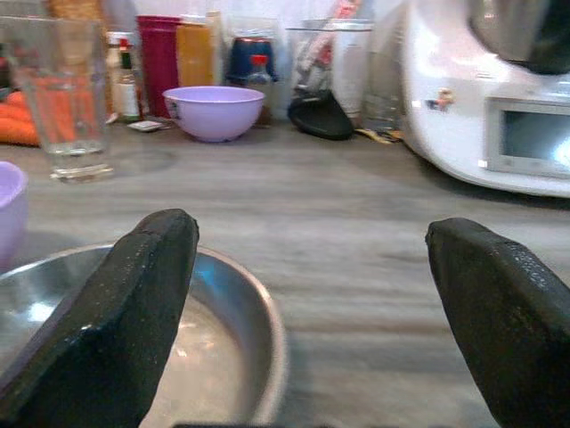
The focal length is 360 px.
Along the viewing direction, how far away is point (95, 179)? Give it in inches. 14.7 inches
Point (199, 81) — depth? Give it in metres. 0.593 metres
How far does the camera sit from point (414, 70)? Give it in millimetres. 406 millimetres
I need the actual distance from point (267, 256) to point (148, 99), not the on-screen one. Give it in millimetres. 466 millimetres
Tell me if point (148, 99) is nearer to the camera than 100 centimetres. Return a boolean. true
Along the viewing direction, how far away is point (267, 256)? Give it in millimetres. 261 millimetres
